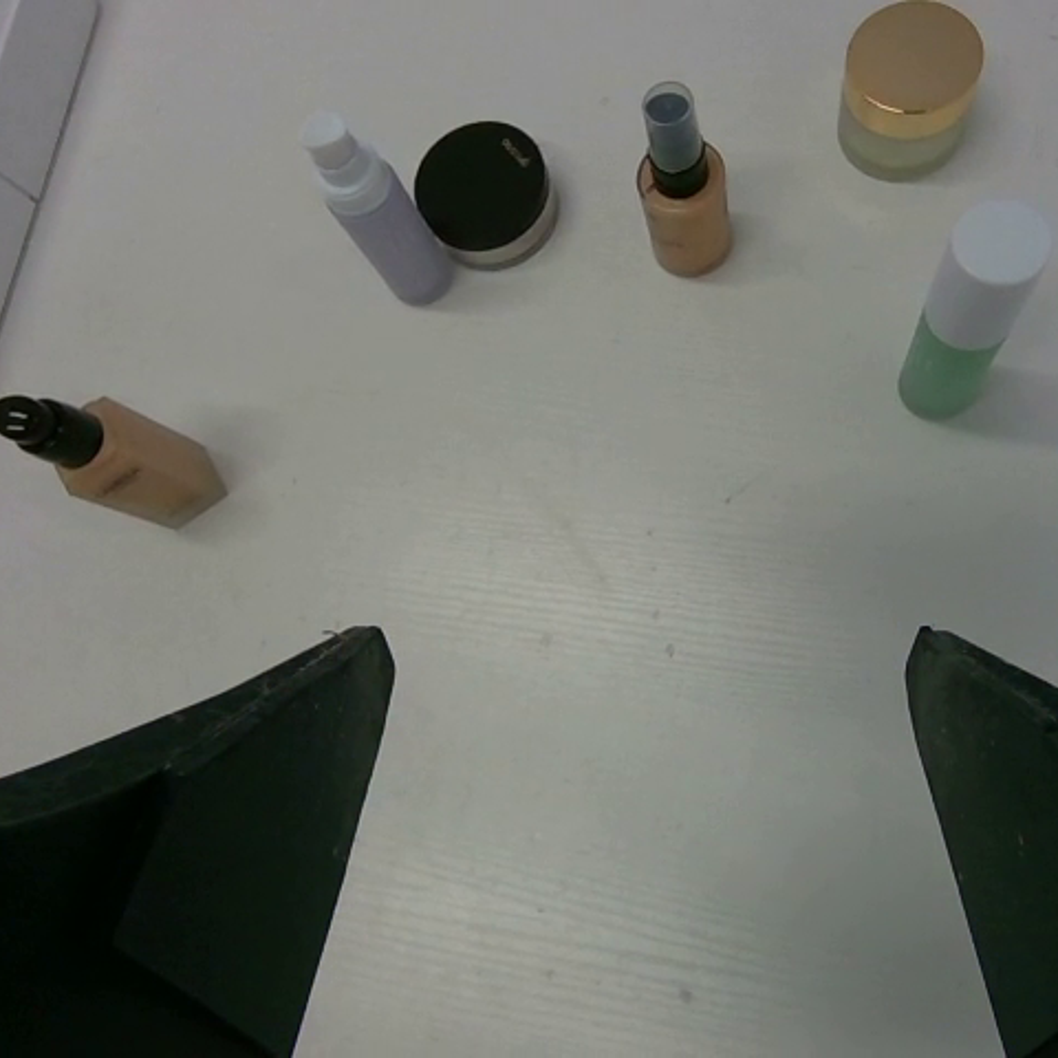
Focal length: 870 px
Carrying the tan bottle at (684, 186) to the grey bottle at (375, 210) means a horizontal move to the left in the frame.
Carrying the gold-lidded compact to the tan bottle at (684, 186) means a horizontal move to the left in the frame.
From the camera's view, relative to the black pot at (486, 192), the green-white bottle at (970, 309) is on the right.
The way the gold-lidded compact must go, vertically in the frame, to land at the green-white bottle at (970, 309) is down.
